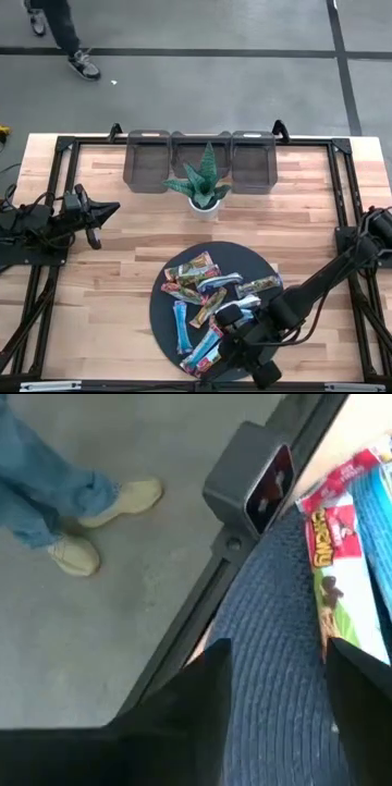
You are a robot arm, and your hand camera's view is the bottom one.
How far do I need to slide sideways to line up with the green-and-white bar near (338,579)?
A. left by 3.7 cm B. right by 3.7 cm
B
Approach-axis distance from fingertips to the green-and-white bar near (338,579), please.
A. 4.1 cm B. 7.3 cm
B
